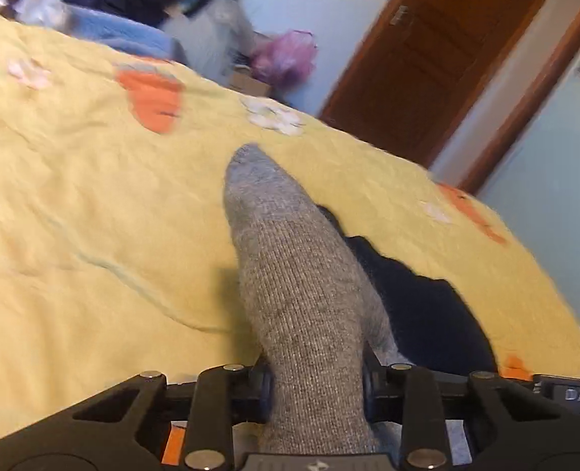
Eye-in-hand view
direct distance the yellow bedspread seen at (44, 204)–point (555, 63)	153.1 centimetres
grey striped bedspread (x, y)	Not in this picture
lens-to-point (375, 37) distance	197.7 centimetres
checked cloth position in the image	No checked cloth visible
